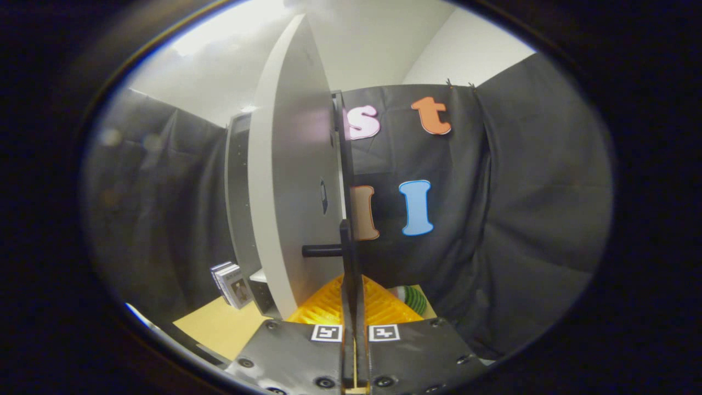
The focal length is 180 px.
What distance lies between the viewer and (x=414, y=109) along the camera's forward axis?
75.5cm

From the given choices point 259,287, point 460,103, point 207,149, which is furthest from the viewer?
point 207,149

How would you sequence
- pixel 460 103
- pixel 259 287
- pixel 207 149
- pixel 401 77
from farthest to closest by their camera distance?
pixel 401 77 > pixel 207 149 > pixel 460 103 > pixel 259 287

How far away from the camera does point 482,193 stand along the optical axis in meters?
0.720

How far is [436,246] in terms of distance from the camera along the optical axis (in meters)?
0.814

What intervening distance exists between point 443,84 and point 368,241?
108.6cm

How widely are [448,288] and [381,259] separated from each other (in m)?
0.468

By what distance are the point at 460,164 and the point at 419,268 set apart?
2.082 feet

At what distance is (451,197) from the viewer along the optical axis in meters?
0.770

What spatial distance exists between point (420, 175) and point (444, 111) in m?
0.425

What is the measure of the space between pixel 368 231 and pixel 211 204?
963 mm

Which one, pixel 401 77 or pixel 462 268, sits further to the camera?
pixel 401 77

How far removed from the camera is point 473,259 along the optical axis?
790mm

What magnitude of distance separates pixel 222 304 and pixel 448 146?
58.40 inches

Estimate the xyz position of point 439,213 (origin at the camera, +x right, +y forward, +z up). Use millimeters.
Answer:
(395, 797, -49)

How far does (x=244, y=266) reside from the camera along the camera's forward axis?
46.4cm

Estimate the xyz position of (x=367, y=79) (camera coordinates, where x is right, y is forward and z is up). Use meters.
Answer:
(0.143, 1.720, 1.801)

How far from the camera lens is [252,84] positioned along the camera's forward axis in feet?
4.832

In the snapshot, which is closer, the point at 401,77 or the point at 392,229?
the point at 392,229

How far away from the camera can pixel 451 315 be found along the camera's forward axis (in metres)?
0.842

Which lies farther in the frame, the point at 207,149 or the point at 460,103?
the point at 207,149

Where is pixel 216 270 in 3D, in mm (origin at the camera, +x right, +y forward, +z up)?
(-642, 583, -344)

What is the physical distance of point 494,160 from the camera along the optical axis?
0.647 metres
